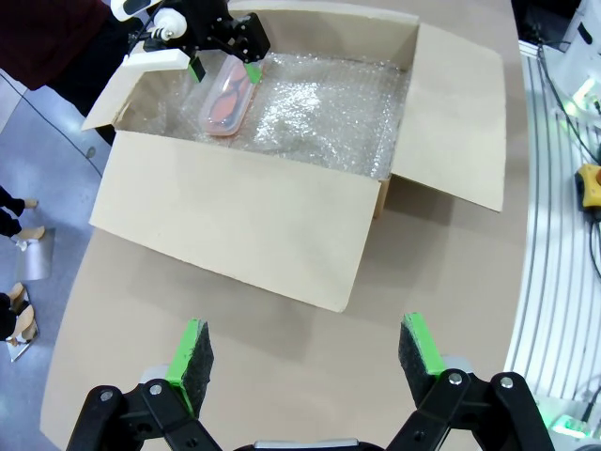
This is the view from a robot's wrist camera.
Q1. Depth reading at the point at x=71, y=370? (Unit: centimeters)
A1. ~39.6 centimeters

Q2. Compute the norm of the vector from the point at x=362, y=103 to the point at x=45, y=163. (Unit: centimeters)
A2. ~222.2 centimeters

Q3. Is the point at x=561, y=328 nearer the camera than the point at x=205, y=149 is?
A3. no

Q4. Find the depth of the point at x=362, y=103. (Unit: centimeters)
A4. ~45.2 centimeters

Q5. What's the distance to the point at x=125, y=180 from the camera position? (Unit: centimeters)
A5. ~37.9 centimeters

